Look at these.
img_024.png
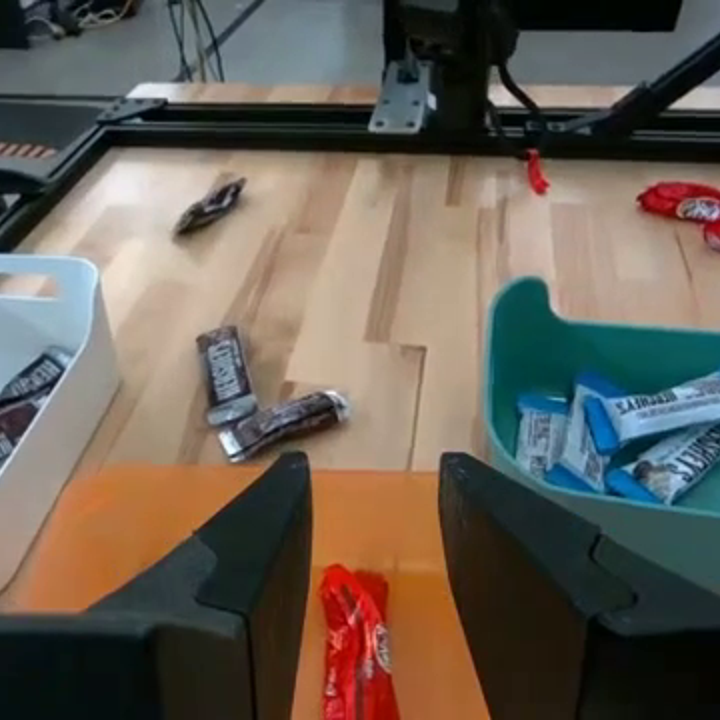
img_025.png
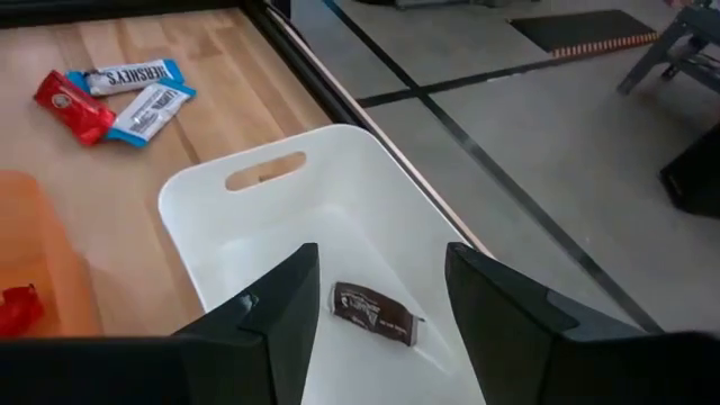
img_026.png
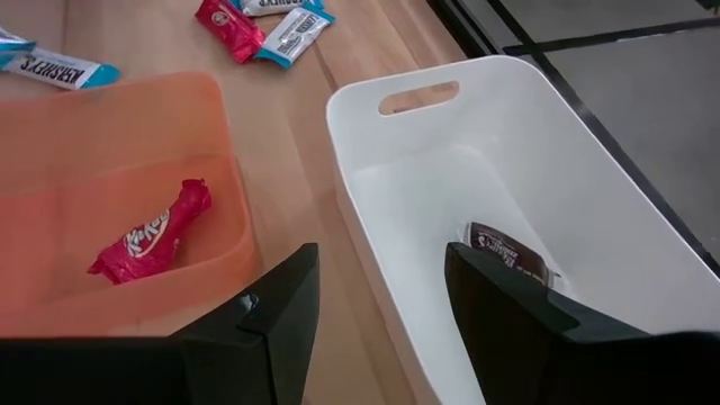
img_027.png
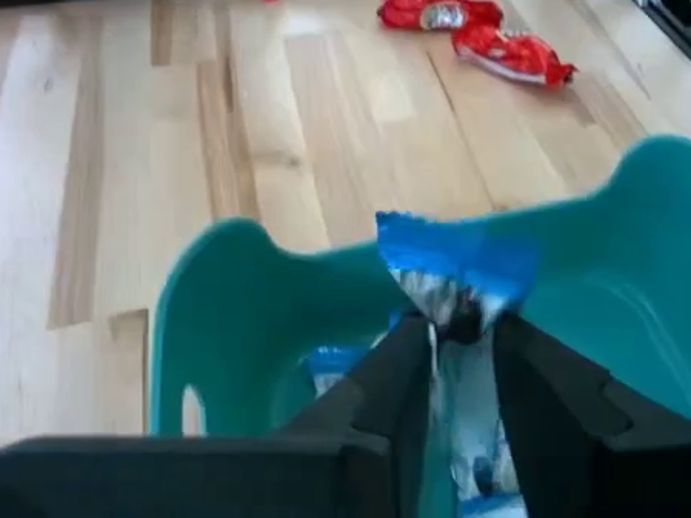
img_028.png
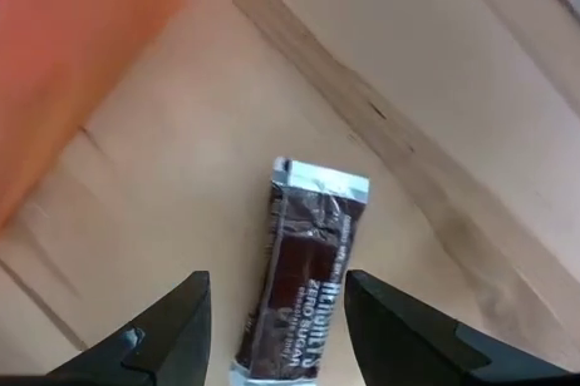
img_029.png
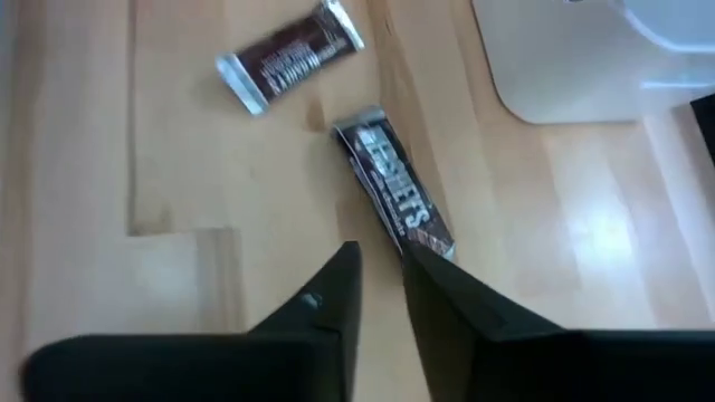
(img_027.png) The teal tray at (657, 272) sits six inches from the gripper's fingertips.
